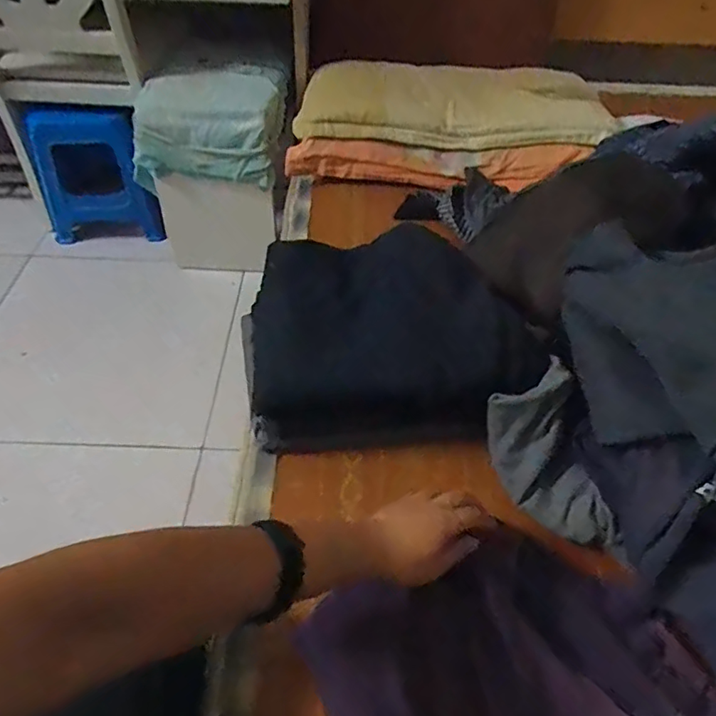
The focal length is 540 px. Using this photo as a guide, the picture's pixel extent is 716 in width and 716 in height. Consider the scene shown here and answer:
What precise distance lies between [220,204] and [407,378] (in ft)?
2.835

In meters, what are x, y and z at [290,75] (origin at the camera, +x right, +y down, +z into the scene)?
(-0.171, -0.715, 1.371)

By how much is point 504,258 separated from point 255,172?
65.5cm

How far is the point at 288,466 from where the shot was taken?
742mm

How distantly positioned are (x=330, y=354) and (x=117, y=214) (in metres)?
1.059

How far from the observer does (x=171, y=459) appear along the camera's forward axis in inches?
45.22

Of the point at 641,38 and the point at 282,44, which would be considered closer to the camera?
the point at 282,44

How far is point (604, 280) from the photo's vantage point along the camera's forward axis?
2.187 feet

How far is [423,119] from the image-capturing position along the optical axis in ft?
3.970

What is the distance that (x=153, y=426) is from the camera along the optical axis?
1552 mm

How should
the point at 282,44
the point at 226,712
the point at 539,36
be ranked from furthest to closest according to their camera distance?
the point at 539,36 → the point at 282,44 → the point at 226,712

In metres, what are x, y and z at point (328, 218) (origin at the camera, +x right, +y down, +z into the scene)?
(-0.063, -0.293, 1.142)

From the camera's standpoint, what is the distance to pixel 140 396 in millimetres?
1549

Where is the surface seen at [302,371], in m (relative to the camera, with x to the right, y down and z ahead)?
(-0.076, 0.019, 0.747)

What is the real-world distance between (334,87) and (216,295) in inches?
24.73

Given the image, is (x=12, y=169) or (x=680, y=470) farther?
(x=12, y=169)

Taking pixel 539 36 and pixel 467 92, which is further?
pixel 539 36

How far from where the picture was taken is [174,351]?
5.151ft

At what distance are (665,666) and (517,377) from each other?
0.351m

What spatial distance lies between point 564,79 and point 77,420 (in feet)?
5.110

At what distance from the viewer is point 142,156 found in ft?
4.144

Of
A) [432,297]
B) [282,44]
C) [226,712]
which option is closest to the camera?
[226,712]

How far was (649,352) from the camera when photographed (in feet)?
1.907
